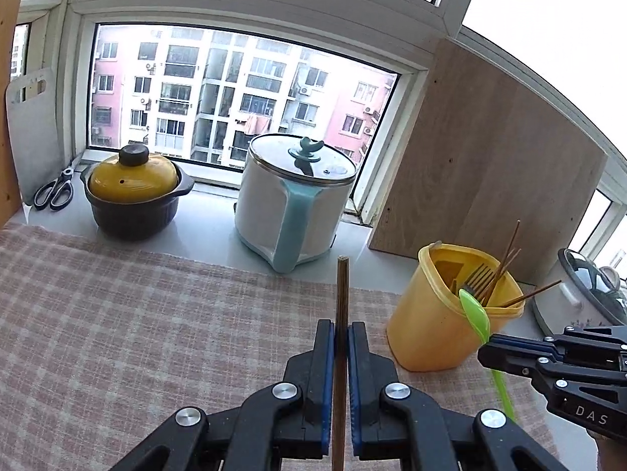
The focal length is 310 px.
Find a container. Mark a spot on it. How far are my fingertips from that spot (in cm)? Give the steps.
Where the fingertips would meet: pixel (338, 332), depth ≈ 13.1 cm
Container: pixel (297, 184), depth ≈ 38.2 cm
Ahead = object depth - fingertip depth = 38.2 - 13.1 = 25.1 cm
Right of the fingertips ≈ -5.2 cm
Down from the fingertips ≈ -11.9 cm
Total distance = √(ahead² + right² + down²) = √(25.1² + (-5.2)² + (-11.9)²) = 28.3 cm
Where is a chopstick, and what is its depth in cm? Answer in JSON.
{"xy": [528, 295], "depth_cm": 33.3}
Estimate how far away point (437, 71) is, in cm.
43.4
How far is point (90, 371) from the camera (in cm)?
22.9
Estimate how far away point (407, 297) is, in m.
0.379
